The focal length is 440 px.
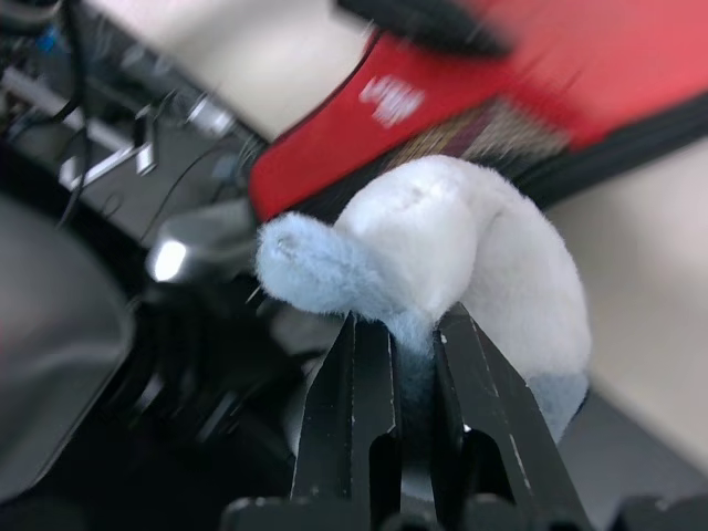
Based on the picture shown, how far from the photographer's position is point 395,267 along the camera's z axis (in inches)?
2.94

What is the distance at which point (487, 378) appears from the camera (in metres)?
0.07

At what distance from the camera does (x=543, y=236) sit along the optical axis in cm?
10.7

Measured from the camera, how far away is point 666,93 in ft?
0.52

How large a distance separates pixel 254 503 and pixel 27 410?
0.593 ft

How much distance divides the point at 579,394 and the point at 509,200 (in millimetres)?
51

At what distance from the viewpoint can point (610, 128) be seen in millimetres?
163

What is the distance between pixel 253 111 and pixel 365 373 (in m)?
0.26

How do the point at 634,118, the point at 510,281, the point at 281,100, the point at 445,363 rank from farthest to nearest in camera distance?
1. the point at 281,100
2. the point at 634,118
3. the point at 510,281
4. the point at 445,363

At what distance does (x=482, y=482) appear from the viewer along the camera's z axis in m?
0.06

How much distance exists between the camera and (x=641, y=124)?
0.16 metres

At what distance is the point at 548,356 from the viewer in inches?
4.05

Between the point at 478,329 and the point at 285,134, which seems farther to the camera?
the point at 285,134

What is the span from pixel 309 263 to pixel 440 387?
29 millimetres

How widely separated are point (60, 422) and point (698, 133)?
0.952 feet

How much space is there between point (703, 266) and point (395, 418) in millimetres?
170

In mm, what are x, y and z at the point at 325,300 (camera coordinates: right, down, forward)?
(-4, 6, 75)

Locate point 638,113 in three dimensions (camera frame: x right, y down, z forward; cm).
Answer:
(10.9, -5.7, 16.1)

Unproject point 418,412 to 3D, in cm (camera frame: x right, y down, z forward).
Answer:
(1.2, 2.5, 7.4)

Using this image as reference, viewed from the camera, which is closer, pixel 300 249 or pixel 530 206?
pixel 300 249

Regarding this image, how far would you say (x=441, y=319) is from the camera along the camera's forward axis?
2.97 inches

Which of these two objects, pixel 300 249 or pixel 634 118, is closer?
pixel 300 249

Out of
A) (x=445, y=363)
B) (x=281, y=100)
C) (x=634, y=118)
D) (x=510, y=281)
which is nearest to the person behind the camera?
(x=445, y=363)
